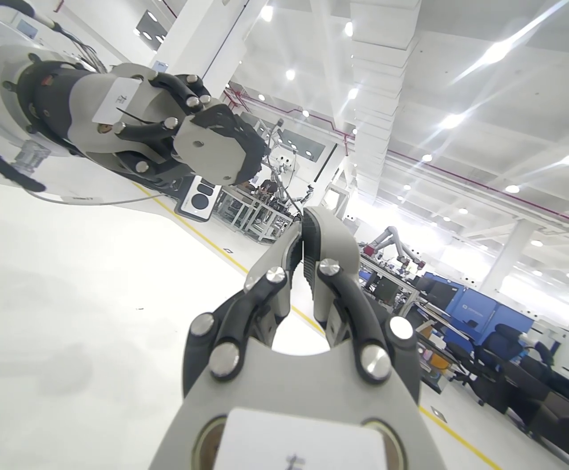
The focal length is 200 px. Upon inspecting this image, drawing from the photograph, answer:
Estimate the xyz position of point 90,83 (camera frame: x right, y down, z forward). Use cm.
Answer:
(-14.4, -9.3, 13.5)

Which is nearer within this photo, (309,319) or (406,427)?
(406,427)

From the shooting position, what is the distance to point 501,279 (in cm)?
525.5

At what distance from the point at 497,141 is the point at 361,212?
3.760 metres

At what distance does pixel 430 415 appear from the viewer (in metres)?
1.848

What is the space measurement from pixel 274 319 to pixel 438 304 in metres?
3.675

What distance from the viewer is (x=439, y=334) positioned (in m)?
3.021

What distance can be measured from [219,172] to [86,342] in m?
0.334

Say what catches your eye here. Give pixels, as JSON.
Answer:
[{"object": "zip tie", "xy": [296, 204]}]

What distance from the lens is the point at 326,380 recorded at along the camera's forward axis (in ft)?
0.177

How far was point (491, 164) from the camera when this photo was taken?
4842mm

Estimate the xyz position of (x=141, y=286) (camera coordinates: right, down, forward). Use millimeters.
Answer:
(-342, 141, 422)

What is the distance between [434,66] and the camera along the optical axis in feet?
12.557

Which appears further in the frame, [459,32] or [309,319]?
[459,32]

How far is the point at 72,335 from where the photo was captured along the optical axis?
27.0 cm

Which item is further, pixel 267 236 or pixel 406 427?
pixel 267 236

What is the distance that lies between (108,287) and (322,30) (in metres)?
5.580

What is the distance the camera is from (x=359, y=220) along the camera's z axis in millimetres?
6782
